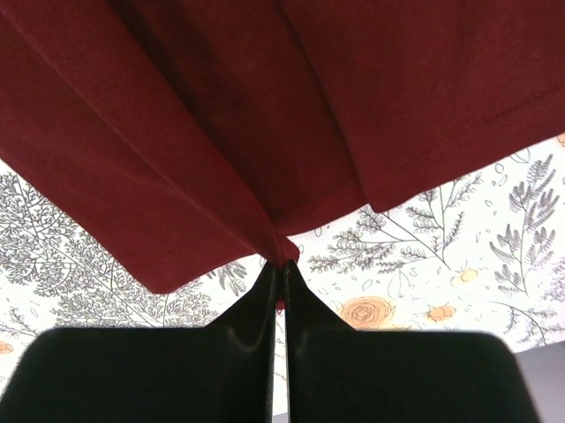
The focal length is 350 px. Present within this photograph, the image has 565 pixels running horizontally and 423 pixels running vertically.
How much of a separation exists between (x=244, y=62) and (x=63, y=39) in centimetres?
6.0

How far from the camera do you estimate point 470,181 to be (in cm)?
17.1

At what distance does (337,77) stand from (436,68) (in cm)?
4.0

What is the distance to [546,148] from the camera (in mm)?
162

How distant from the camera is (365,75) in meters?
0.136

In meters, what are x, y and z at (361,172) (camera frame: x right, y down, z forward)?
(0.036, -0.020, 0.161)

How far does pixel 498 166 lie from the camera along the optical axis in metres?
0.167

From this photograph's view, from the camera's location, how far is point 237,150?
15.2cm

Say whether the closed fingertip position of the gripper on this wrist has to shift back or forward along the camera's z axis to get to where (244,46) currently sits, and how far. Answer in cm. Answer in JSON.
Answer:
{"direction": "back", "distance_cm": 2.2}

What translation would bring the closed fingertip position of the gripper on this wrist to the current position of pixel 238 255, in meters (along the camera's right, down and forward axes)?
(-0.022, 0.002, 0.038)

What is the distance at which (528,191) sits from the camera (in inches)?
7.01

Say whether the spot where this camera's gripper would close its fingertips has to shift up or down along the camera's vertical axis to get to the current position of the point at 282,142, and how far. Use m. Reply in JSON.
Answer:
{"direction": "up", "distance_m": 0.051}

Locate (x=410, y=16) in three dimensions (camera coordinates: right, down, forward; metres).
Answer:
(0.046, -0.072, 0.124)

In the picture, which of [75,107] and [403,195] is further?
[403,195]

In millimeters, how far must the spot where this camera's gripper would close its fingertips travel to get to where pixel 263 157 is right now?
46

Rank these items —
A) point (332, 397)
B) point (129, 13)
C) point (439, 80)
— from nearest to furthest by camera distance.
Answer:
point (332, 397) → point (129, 13) → point (439, 80)

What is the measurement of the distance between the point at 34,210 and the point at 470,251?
0.234 m

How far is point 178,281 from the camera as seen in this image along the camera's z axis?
19.5 centimetres

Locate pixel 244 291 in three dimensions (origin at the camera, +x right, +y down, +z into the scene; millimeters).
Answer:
(-24, 46, 212)

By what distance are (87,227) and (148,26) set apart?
10.2 centimetres

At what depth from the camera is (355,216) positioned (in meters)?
0.181

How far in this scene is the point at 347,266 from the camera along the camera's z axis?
20.4 centimetres

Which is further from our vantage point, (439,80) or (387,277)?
(387,277)

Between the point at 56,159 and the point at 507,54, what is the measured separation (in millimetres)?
190

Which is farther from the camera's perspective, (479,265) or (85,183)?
(479,265)

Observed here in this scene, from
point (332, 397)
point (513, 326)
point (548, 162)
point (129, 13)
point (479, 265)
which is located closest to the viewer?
point (332, 397)

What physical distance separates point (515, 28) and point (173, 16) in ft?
0.412
